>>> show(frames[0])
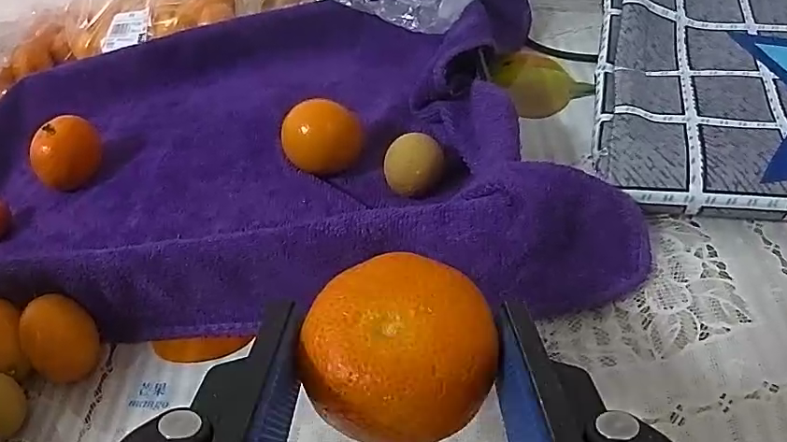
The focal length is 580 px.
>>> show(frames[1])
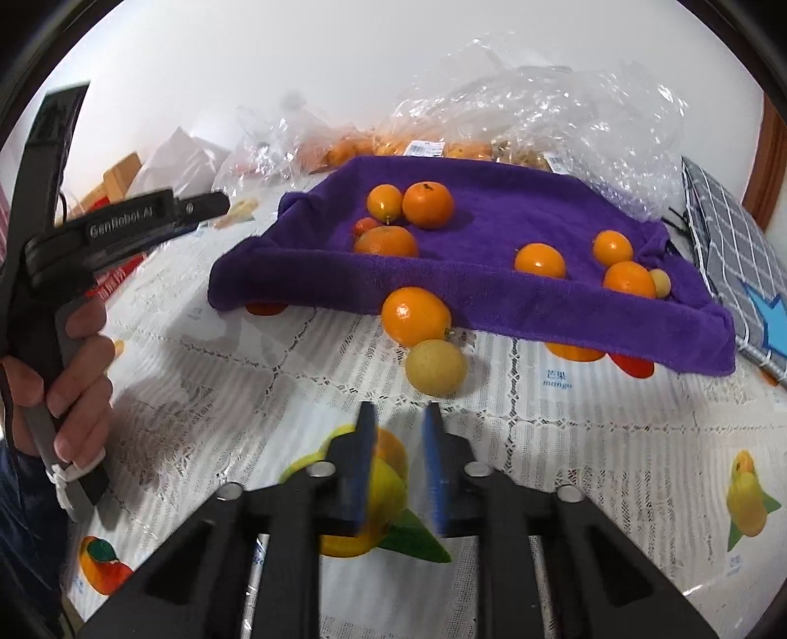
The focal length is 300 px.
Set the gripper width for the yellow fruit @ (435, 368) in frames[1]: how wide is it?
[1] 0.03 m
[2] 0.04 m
[1]
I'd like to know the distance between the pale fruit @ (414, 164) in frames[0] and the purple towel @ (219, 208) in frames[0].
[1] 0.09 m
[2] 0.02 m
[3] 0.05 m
[1]
